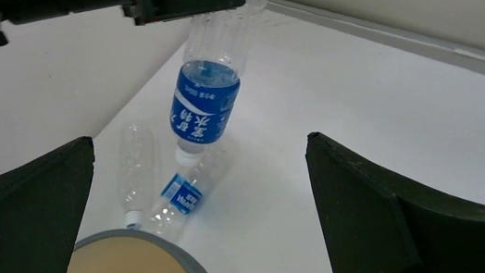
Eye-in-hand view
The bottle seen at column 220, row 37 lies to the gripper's right.
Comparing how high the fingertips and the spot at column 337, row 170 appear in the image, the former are higher.
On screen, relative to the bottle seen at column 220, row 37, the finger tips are lower.
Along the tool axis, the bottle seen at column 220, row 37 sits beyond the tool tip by 16 cm.
